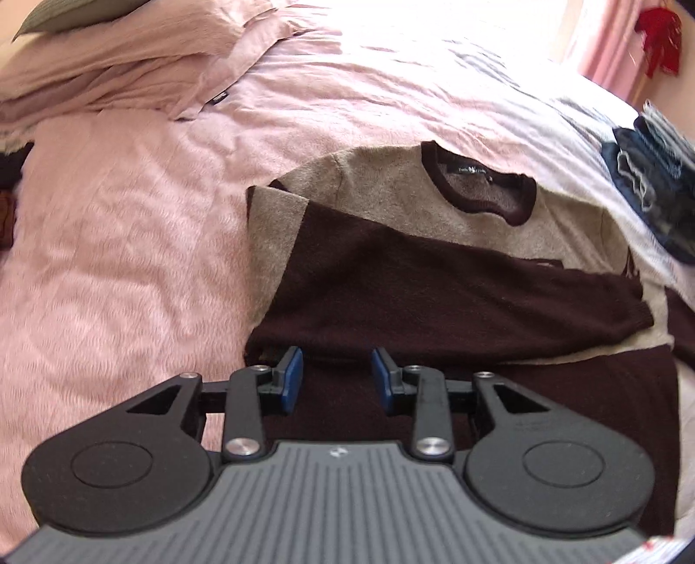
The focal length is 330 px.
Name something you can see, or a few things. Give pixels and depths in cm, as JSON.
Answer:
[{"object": "sweater", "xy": [435, 278], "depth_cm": 23.9}, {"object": "bed", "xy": [130, 260], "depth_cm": 23.5}]

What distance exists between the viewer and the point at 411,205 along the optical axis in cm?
28.1

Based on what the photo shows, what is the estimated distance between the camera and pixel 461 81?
0.50m

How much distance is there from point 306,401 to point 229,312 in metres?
0.09

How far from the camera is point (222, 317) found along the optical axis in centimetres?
21.8

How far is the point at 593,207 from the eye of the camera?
0.929 ft

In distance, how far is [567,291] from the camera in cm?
23.4

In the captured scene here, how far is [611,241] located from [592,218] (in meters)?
0.04

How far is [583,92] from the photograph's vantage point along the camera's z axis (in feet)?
2.06

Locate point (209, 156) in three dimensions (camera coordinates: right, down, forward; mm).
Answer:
(-141, -133, 317)

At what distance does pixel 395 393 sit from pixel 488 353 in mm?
133

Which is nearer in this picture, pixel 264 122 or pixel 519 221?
pixel 519 221

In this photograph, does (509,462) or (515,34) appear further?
(515,34)

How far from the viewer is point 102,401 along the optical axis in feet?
0.55

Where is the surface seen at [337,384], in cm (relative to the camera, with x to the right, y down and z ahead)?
(-0.1, 6.3, 18.8)

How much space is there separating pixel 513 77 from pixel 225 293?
787 millimetres

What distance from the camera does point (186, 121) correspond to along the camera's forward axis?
350mm

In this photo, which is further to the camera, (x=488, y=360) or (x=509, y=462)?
(x=488, y=360)
